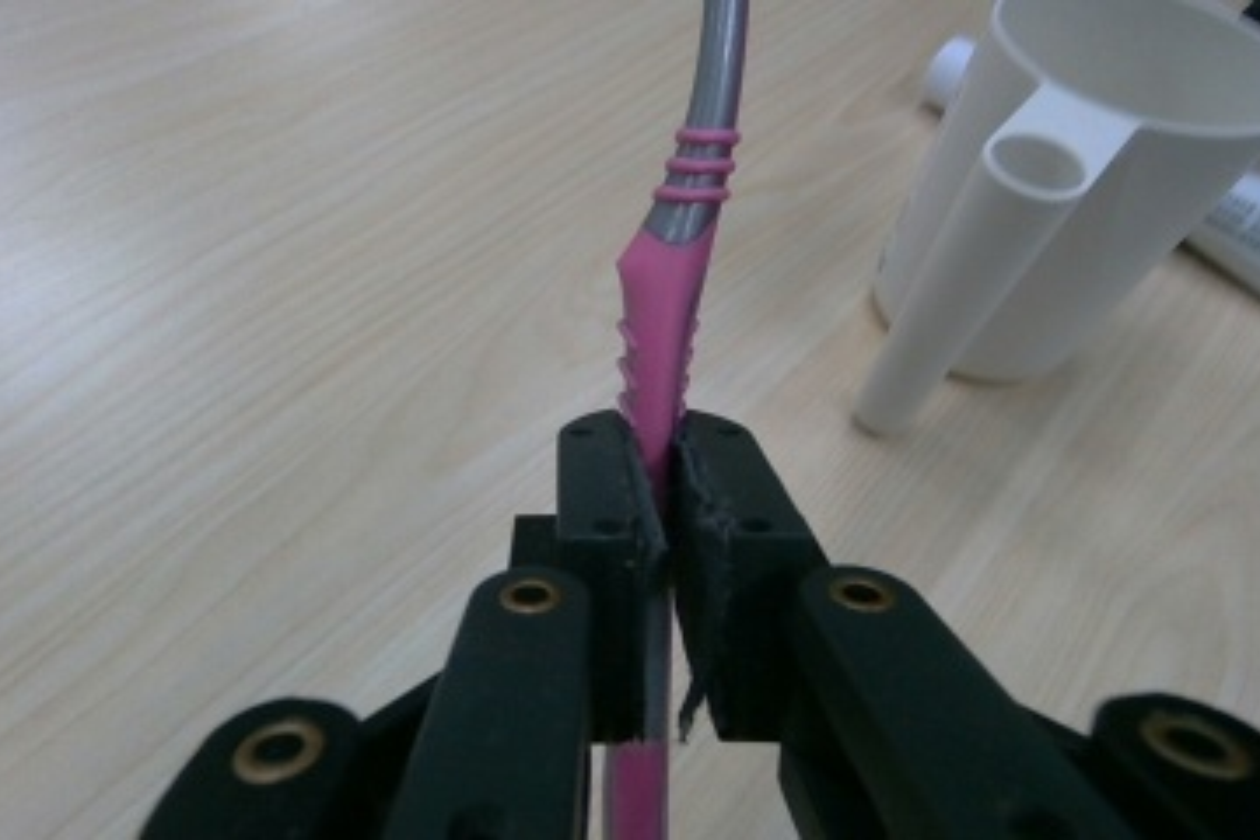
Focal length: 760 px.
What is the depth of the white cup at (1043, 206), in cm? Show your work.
Physical size ≈ 7.3 cm
Opposite edges: (946, 112), (1129, 289)
Size in the image = √((1129 - 946)² + (289 - 112)²) = 255 px
Depth = focal length × physical size / size in the image = 760 × 7.3 / 255 = 21.8 cm
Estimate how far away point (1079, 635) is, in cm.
20.5
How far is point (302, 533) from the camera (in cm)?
20.8
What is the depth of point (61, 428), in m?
0.220
